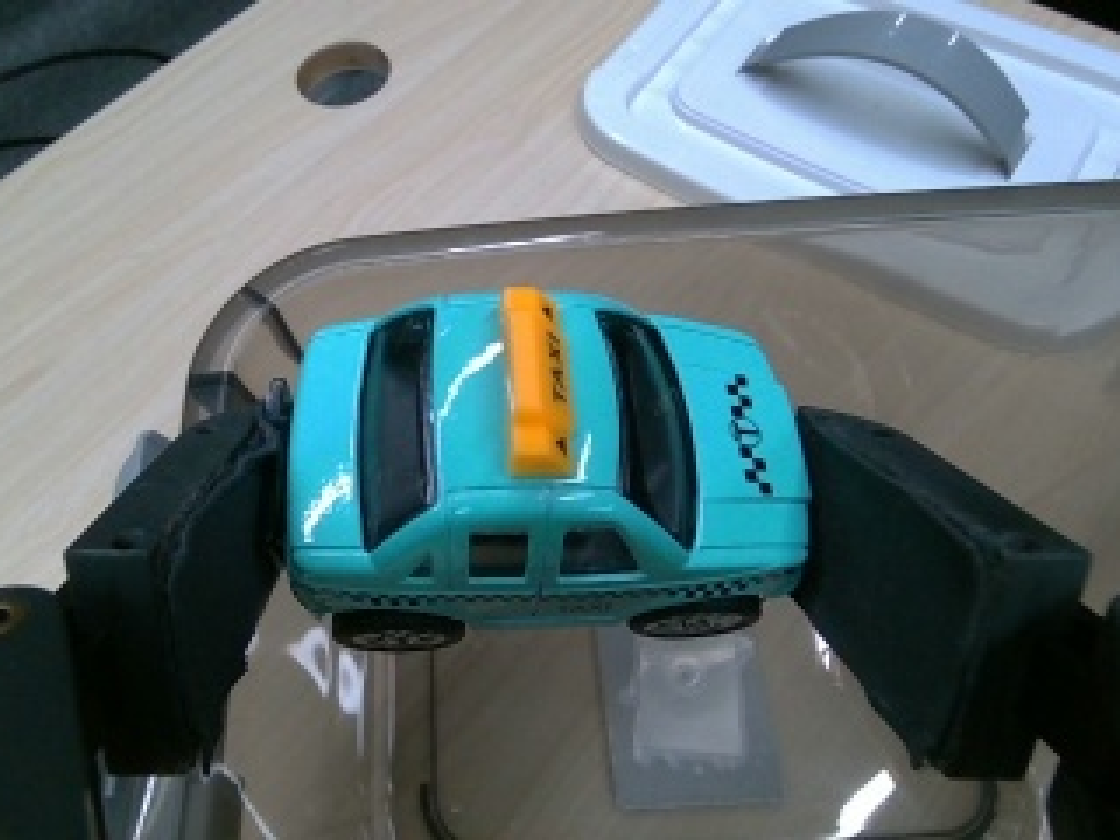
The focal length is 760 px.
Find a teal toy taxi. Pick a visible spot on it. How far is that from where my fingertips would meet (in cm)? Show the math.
Where the fingertips would meet: at (541, 463), depth ~ 11.2 cm
Teal toy taxi: at (547, 474), depth ~ 7.9 cm
Ahead = object depth - fingertip depth = 7.9 - 11.2 = -3.3 cm
Right of the fingertips ~ -0.2 cm
Down from the fingertips ~ -0.1 cm
Distance = sqrt(ahead**2 + right**2 + down**2) = sqrt((-3.3)**2 + (-0.2)**2 + (-0.1)**2) = 3.3 cm
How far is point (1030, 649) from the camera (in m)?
0.067
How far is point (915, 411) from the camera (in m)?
0.283
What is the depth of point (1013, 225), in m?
0.168
